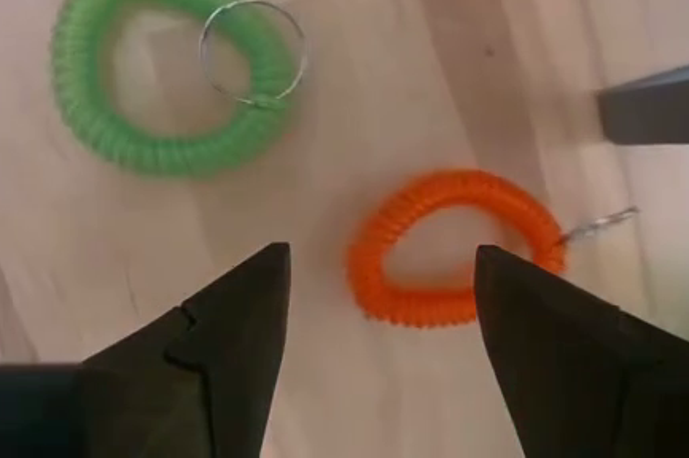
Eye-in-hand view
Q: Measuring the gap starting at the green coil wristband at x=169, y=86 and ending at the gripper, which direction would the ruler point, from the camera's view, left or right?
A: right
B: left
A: A
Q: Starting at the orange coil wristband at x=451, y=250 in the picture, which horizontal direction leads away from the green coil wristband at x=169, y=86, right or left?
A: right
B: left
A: A
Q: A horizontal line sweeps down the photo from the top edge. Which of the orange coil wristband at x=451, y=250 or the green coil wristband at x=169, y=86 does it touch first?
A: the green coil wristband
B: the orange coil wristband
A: A
